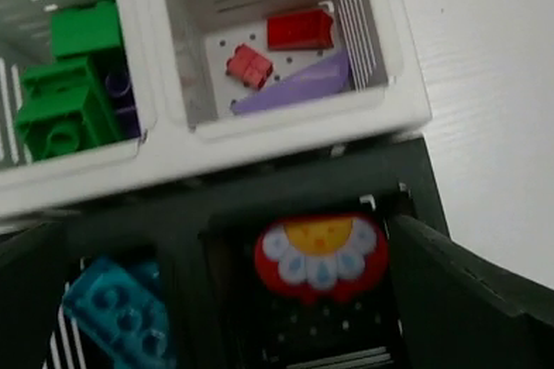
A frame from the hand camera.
(1) Is the black slatted bin at [320, 365] past the 8 cm mark from the gripper's fingertips when measured in a straight line? Answer yes or no.
Solution: yes
(2) Toward the black slatted bin at [320, 365], how far does the red lego at [248, 64] need to go in each camera direction: left/right, up/down, forward/back?
Solution: 3.6 cm to the right / 15.5 cm down / 1.5 cm back
(3) Could you work out how the purple lego at [323, 78] must move to reach the black slatted bin at [320, 365], in terms of the camera's left/right, up/down and forward/back?
Solution: 0.0 cm to the left / 14.4 cm down / 0.7 cm forward
